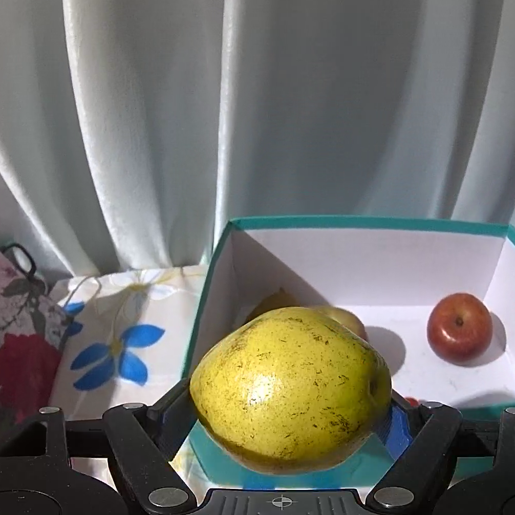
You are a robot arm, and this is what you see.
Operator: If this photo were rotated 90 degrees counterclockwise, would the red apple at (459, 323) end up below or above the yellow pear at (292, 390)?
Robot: above
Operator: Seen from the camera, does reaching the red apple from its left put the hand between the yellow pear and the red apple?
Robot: yes
